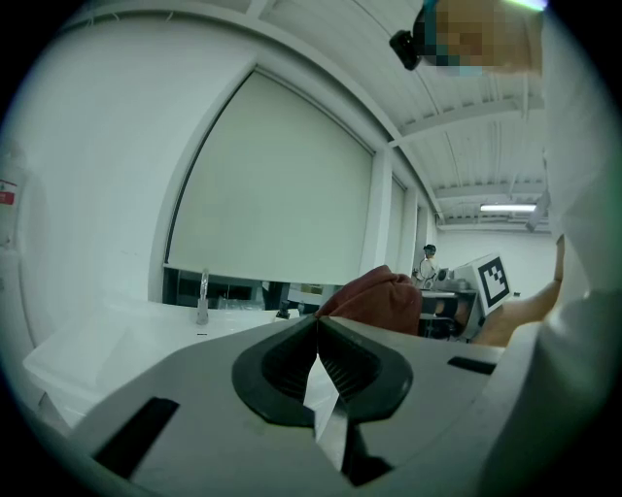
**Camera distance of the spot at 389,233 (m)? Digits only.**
1.722

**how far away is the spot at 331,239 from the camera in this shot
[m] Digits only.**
1.160

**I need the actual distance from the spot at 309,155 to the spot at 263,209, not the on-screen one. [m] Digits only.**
0.566

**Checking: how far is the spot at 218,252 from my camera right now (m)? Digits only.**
0.730

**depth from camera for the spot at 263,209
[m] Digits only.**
0.863

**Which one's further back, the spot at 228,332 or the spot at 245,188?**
spot at 245,188

